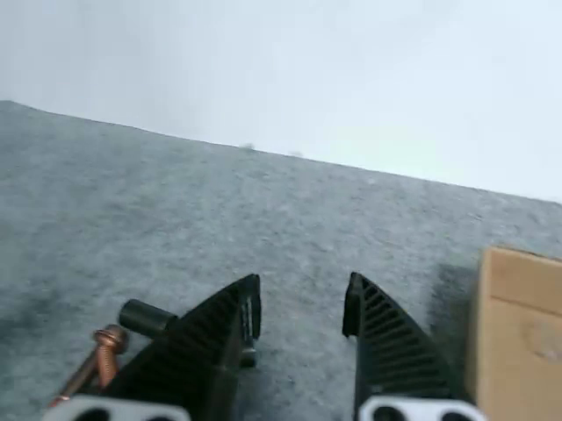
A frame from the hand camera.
Let me know the depth of the spot at x=110, y=225. (Unit: inches)
~13.7 inches
If I'm looking through this camera, how far away is the spot at x=82, y=221 in inches?
~13.9 inches
What's nearer the camera in this picture, the spot at x=175, y=141 or the spot at x=153, y=385?
the spot at x=153, y=385
Which is closer to the camera if you compare the spot at x=61, y=296 and the spot at x=250, y=108?
the spot at x=61, y=296
Measure the spot at x=153, y=385 to the spot at x=250, y=108, straight line. (Unit: inches)
~16.7 inches
